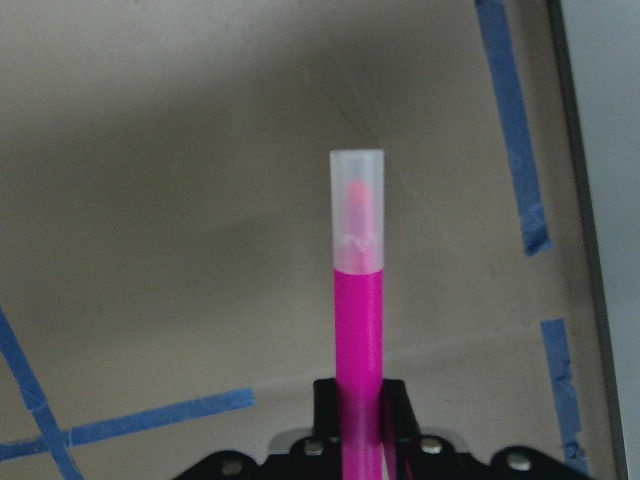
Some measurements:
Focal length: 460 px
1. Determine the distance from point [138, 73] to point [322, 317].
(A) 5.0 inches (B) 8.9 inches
(A) 5.0 inches
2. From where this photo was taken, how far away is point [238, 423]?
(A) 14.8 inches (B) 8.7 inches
(B) 8.7 inches
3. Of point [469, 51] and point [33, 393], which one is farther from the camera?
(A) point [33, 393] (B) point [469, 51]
(A) point [33, 393]
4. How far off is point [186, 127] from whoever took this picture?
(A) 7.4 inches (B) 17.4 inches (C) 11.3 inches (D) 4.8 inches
(A) 7.4 inches
